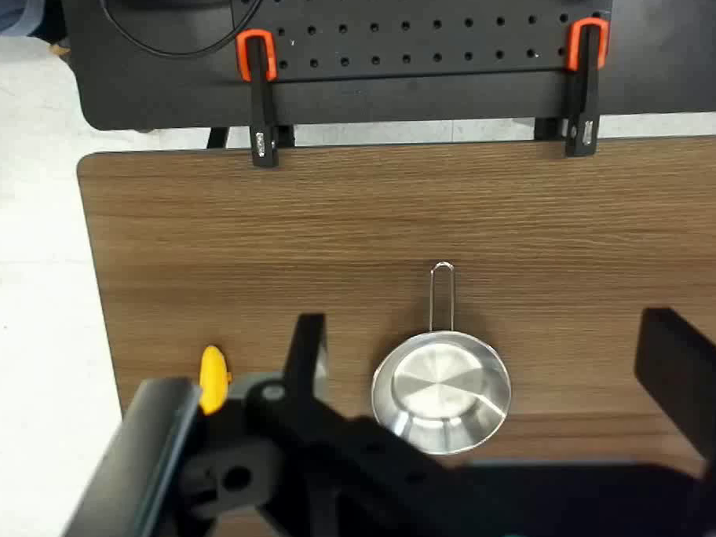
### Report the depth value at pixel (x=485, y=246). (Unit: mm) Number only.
529

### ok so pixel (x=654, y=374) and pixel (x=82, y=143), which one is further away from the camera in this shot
pixel (x=82, y=143)

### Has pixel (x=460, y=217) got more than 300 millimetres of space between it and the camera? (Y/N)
Y

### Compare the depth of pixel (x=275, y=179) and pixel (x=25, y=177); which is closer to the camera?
pixel (x=275, y=179)

